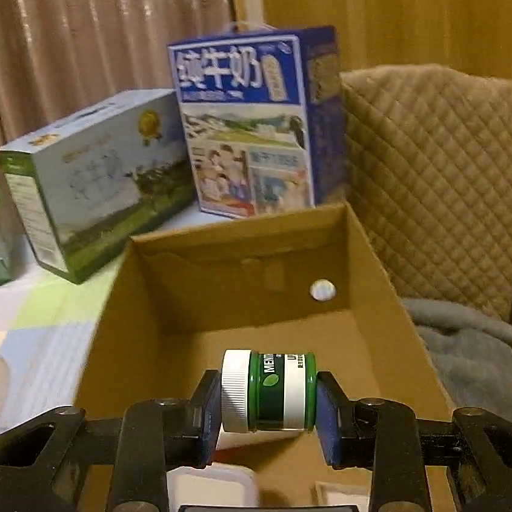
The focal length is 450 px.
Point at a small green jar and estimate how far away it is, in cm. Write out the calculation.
Pixel: (267, 389)
Opposite edges: (268, 353), (268, 430)
Span in the image = 430 − 353 = 77 px
Actual span ≈ 2.4 cm
Distance from the camera = focal length × actual span ÷ span in the image = 450 × 2.4 ÷ 77 = 14.0 cm
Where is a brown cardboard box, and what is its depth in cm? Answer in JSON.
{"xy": [206, 290], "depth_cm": 46.1}
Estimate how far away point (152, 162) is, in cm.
67.2
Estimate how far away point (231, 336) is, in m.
0.48
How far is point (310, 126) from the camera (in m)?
0.54
